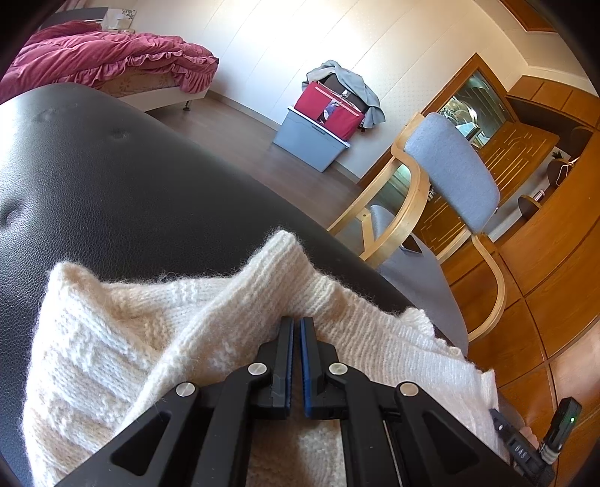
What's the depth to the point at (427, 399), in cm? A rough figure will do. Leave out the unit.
6
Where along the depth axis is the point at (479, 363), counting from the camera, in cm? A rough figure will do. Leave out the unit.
80
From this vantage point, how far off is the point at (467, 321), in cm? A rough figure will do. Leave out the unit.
101
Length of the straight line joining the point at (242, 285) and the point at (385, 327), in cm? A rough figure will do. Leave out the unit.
10
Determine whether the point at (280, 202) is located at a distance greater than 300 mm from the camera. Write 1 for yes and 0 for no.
0
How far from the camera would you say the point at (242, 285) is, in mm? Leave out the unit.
108
